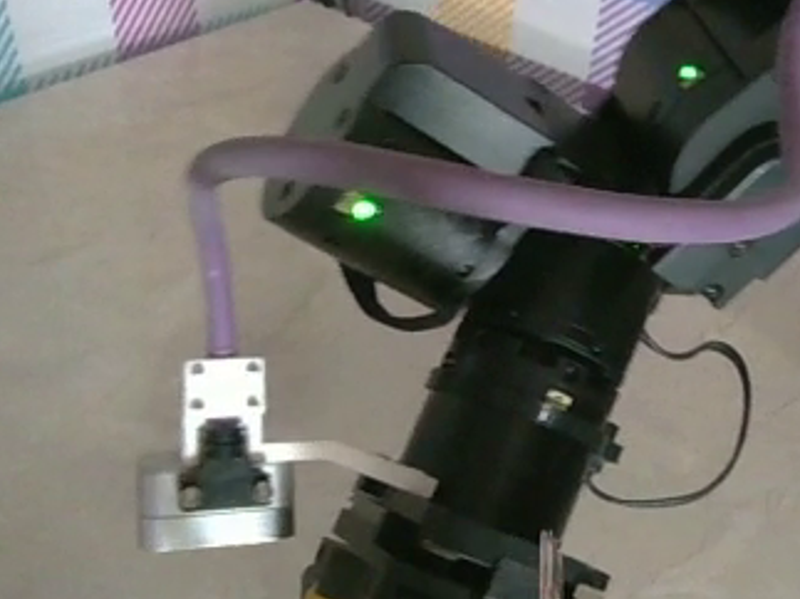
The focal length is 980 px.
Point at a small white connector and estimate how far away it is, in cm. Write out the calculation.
Location: (219, 387)
Opposite edges: (184, 408), (266, 408)
Size in pixels = 266 − 184 = 82 px
Real size ≈ 2.1 cm
Depth = focal length × real size / size in pixels = 980 × 2.1 / 82 = 25.1 cm
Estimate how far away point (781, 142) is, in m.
0.23
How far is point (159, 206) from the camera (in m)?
0.63
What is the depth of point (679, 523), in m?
0.48
